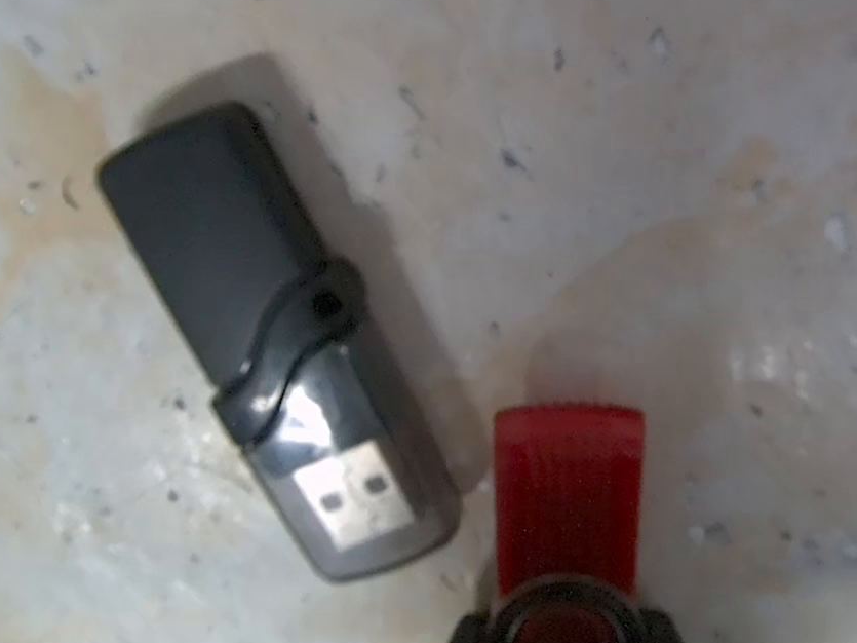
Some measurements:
How wide is the dark drive where the fingers would close on it?
A. 4.1 cm B. 2.1 cm C. 0.5 cm D. 1.0 cm
B

Let me know the length of the dark drive.
A. 2.8 cm B. 5.5 cm C. 1.4 cm D. 0.7 cm
B

